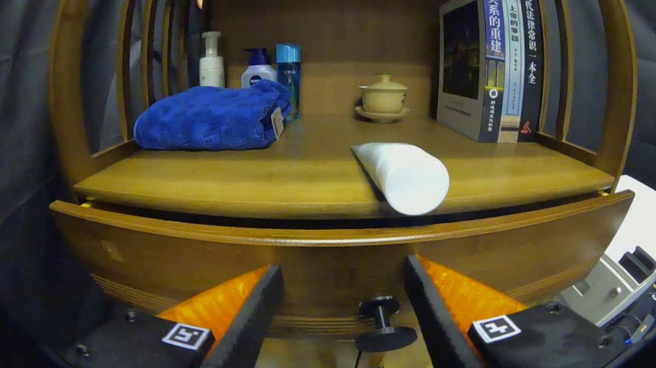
i need the depth for the countertop located at (x=299, y=176)
243 millimeters
Does the lidded cup located at (x=383, y=97) appear deeper in the image than the drawer located at (x=316, y=260)?
Yep
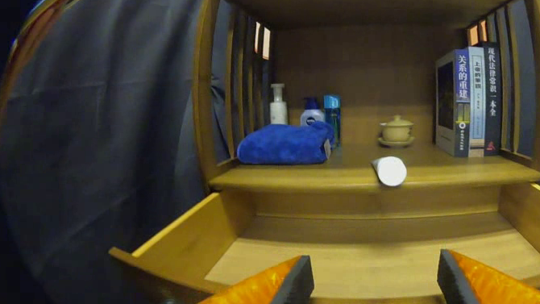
i need the depth for the cabinet located at (x=368, y=96)
705 millimeters
Does the worktop located at (x=304, y=176) appear deeper in the image than the white tube located at (x=389, y=170)?
Yep
